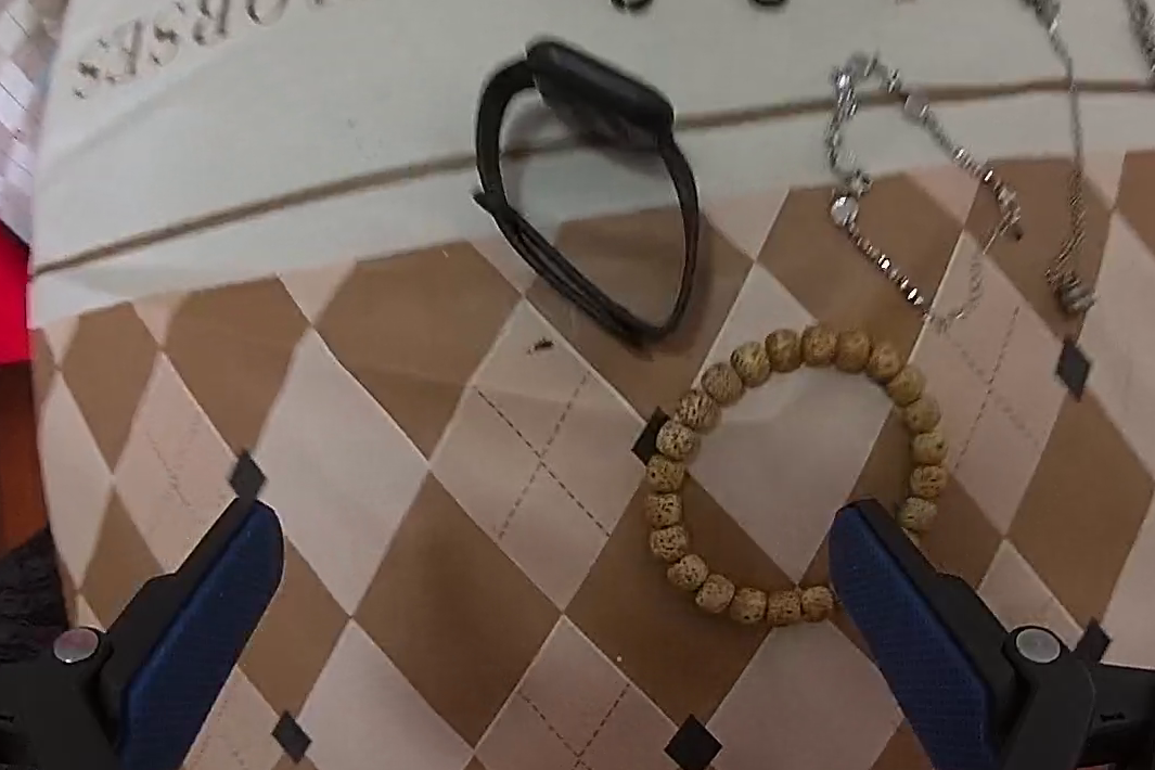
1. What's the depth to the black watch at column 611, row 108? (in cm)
approximately 15.1cm
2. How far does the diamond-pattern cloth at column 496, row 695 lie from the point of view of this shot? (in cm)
approximately 15.7cm
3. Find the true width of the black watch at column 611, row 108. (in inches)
approximately 2.8in
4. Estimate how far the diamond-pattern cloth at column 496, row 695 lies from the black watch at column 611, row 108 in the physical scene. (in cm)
approximately 15.3cm
